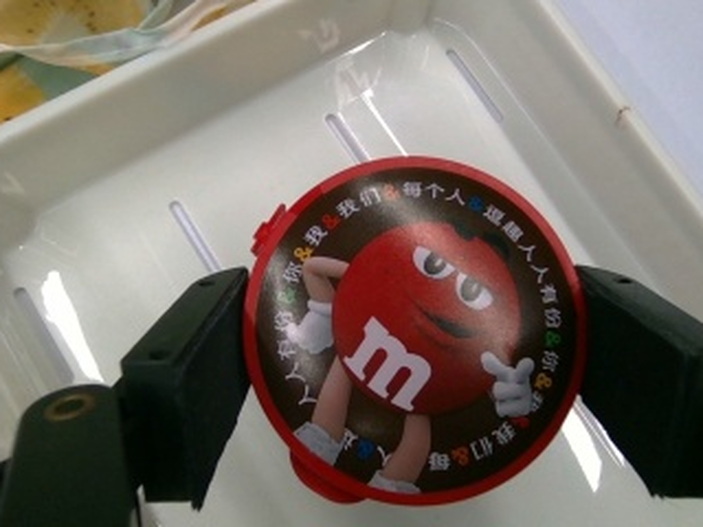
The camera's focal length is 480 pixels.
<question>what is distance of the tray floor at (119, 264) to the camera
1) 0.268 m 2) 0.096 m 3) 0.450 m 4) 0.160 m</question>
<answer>4</answer>
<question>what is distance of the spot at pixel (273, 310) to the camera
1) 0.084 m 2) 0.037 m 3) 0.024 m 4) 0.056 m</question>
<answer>1</answer>
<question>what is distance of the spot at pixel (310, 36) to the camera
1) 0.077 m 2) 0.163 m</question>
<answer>2</answer>
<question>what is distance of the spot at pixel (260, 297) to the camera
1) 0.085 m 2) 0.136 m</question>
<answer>1</answer>
